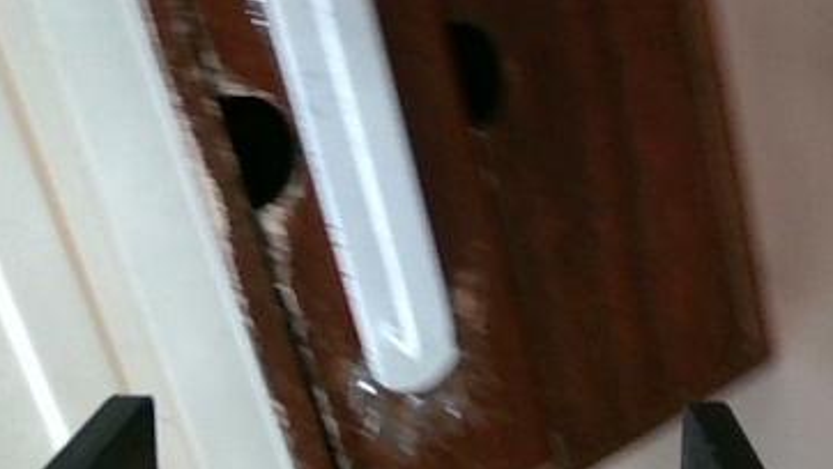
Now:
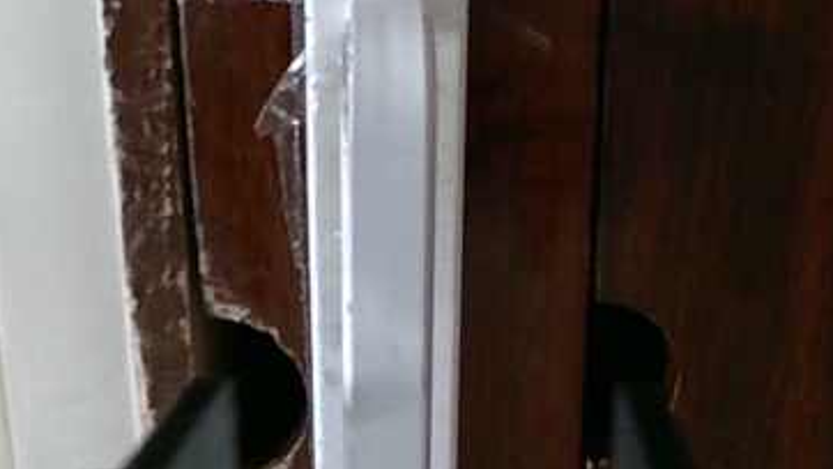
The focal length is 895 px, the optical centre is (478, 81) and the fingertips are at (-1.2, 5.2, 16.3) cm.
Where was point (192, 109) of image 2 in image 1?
out of view
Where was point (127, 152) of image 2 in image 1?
out of view
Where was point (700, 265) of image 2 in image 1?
out of view
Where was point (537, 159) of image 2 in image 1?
out of view
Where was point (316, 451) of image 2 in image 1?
[314, 162]
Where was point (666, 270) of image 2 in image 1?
out of view
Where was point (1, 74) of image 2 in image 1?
out of view
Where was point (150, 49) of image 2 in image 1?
out of view
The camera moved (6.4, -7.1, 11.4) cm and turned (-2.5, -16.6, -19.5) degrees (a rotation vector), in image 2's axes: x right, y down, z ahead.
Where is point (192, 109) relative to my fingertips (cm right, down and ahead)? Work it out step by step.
Same point in image 1: out of view, so can't triangulate
Estimated depth ≈ 17.3 cm
Right of the camera = (x - centre x) · depth / focal length = (192 - 478) · 17.3 / 895 = -5.5 cm
Down from the camera = (y - centre y) · depth / focal length = (109 - 81) · 17.3 / 895 = 0.5 cm
Offset = (right, down, depth) - fingertips = (-5.5, 0.5, 17.3) - (-1.2, 5.2, 16.3) = (-4.3, -4.7, 1.0) cm
Is that point where the fingertips would close? no
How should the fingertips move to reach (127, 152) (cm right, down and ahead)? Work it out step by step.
Same point in image 1: out of view, so can't triangulate
Estimated depth ≈ 17.4 cm
Right of the camera = (x - centre x) · depth / focal length = (127 - 478) · 17.4 / 895 = -6.8 cm
Down from the camera = (y - centre y) · depth / focal length = (152 - 81) · 17.4 / 895 = 1.4 cm
Offset = (right, down, depth) - fingertips = (-6.8, 1.4, 17.4) - (-1.2, 5.2, 16.3) = (-5.6, -3.8, 1.1) cm
Is that point where the fingertips would close? no
